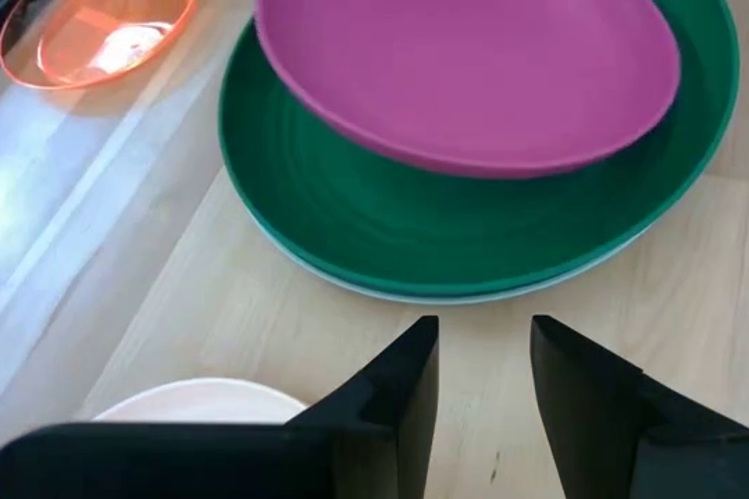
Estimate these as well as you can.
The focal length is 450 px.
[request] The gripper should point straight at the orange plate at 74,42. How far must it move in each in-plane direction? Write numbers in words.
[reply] Left: thirty centimetres, up: nine centimetres
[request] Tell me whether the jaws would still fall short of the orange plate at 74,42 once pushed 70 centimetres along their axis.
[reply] No
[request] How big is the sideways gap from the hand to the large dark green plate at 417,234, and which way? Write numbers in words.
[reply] Left: two centimetres
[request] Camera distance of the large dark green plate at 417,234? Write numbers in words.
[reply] Twenty-two centimetres
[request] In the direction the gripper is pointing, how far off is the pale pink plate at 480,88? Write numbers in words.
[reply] Fifteen centimetres
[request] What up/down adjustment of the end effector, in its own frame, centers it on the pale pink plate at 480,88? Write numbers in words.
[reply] Up: six centimetres
